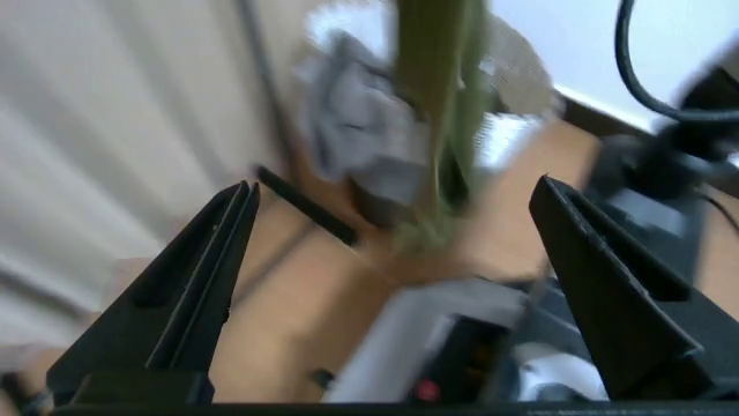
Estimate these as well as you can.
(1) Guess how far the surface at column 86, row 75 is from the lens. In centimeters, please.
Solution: 66.9 centimeters.
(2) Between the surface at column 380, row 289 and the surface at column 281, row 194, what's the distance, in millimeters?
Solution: 404 millimeters.
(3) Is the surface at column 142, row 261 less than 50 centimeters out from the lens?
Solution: No.
